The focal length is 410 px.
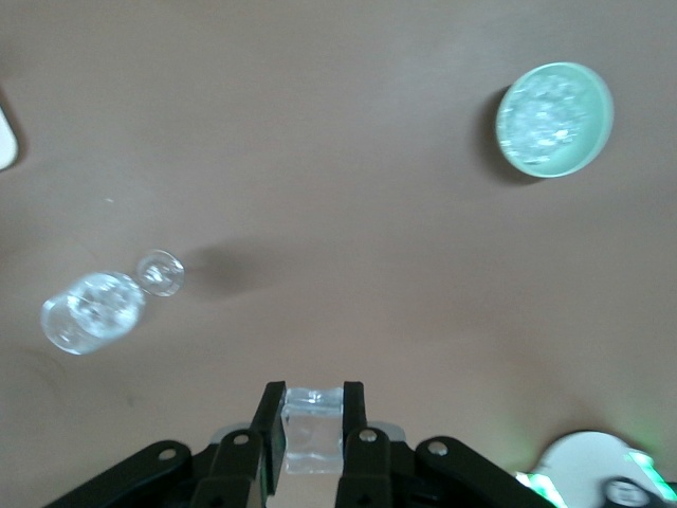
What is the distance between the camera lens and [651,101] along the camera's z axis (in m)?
0.537

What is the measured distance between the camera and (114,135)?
0.553 metres

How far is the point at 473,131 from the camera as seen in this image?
1.796 feet

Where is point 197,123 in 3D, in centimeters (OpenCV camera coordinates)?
(-19.4, -17.8, 54.9)

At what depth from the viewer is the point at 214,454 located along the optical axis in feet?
0.377

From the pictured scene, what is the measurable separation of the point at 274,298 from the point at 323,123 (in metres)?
0.258

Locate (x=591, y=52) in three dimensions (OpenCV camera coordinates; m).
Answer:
(0.325, -0.263, 0.525)

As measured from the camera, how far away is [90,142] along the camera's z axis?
556 mm

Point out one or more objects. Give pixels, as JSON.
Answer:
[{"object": "clear glassy ice cube", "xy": [314, 431]}]

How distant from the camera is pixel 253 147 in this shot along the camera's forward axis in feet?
1.823

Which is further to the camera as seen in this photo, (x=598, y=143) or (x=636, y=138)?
(x=636, y=138)

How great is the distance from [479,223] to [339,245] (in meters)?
0.200

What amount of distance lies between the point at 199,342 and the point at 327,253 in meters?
0.239

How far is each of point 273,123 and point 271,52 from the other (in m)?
0.089

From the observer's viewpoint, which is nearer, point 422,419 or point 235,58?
point 235,58

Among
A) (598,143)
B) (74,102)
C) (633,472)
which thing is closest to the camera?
(598,143)

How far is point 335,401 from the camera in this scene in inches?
6.47

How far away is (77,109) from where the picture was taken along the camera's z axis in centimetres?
54.6
